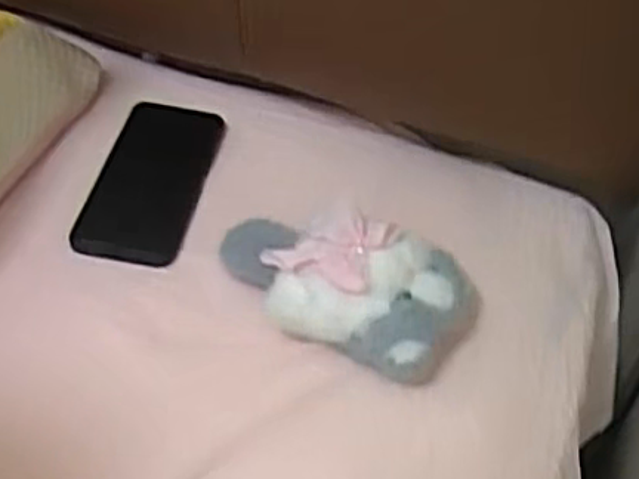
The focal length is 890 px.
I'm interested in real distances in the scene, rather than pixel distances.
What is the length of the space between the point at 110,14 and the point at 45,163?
0.168 meters

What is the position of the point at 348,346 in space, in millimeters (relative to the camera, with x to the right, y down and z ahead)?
(19, 72, 594)

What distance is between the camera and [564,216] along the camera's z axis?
0.708 m

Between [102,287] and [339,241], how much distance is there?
18.0 cm

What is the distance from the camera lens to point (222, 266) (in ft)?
2.149

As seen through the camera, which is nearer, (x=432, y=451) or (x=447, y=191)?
(x=432, y=451)

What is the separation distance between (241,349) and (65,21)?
0.379 metres

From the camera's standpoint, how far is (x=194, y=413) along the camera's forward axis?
577mm

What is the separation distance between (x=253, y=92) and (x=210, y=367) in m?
0.293

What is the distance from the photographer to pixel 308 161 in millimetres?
747

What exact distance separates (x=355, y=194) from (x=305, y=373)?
0.594 feet

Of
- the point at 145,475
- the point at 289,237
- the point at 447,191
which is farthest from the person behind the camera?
the point at 447,191

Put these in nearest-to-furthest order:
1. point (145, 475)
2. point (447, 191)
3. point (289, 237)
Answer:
point (145, 475) < point (289, 237) < point (447, 191)

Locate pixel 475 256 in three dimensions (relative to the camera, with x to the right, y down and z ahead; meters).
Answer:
(0.117, 0.013, 0.667)

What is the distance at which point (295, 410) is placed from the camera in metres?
0.580

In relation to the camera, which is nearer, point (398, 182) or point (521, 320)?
point (521, 320)

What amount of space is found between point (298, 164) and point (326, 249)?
0.161m

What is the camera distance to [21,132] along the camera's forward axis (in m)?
0.695

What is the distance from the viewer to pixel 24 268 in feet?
2.136

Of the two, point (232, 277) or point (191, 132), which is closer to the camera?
point (232, 277)

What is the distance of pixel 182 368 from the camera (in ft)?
1.969

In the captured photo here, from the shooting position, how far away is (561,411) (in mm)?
600

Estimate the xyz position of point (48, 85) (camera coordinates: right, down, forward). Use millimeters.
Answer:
(-218, -124, 721)
